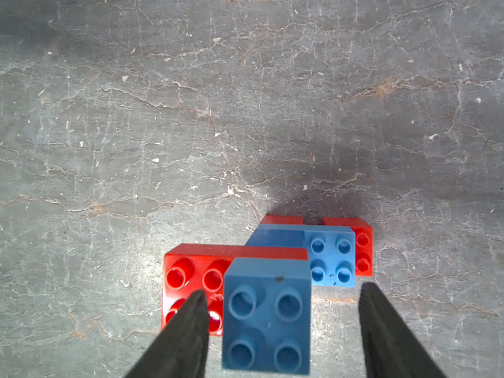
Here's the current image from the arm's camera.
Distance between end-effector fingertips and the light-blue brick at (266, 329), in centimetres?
0.7 centimetres
